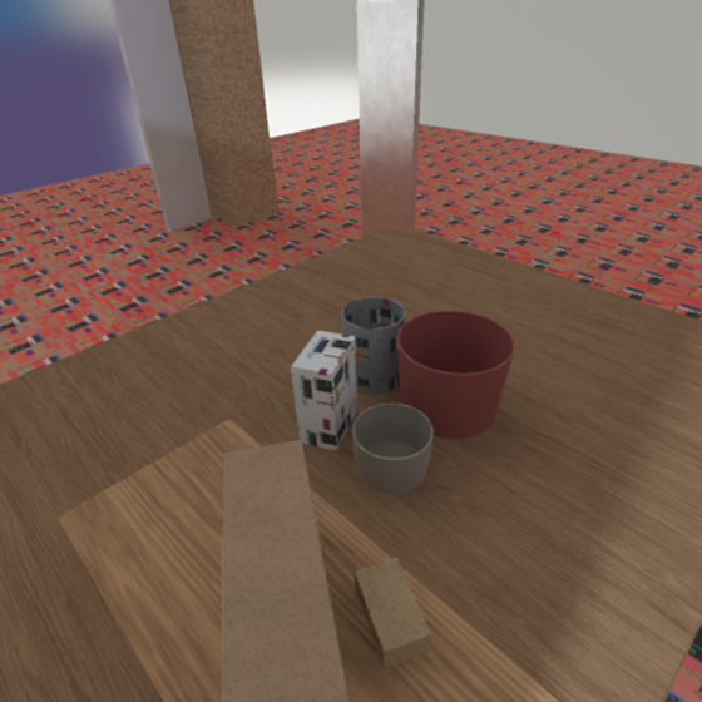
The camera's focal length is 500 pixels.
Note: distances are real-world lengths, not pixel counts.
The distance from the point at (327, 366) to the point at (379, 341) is 0.109 metres.
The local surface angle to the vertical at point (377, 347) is 0°.
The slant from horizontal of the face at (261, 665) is 0°.
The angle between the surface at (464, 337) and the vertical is 4°.
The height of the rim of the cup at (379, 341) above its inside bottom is 0.095 metres.
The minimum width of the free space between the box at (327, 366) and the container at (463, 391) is 0.049 metres.
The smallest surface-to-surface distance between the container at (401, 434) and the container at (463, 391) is 0.022 metres.
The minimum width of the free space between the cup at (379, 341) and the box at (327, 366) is 0.033 metres.
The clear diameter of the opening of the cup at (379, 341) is 0.078 metres.
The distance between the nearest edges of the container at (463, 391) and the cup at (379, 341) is 0.005 metres.
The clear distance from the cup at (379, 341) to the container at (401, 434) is 0.085 metres.
